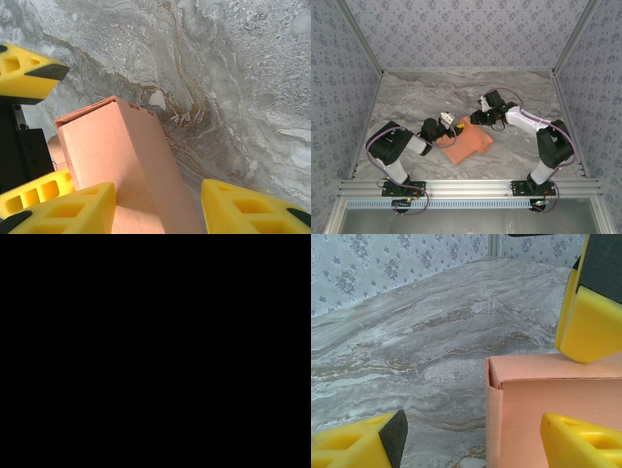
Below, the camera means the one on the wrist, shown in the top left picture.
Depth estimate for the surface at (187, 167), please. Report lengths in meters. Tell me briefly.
The estimated depth of the surface at (187, 167) from the camera is 0.183m.
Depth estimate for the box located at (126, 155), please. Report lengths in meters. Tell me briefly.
The estimated depth of the box located at (126, 155) from the camera is 0.098m.
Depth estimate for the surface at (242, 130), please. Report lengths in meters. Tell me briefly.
The estimated depth of the surface at (242, 130) from the camera is 0.153m.
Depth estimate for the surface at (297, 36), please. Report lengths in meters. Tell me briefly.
The estimated depth of the surface at (297, 36) from the camera is 0.129m.
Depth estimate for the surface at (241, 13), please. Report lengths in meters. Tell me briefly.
The estimated depth of the surface at (241, 13) from the camera is 0.147m.
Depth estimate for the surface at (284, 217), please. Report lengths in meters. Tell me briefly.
The estimated depth of the surface at (284, 217) from the camera is 0.058m.
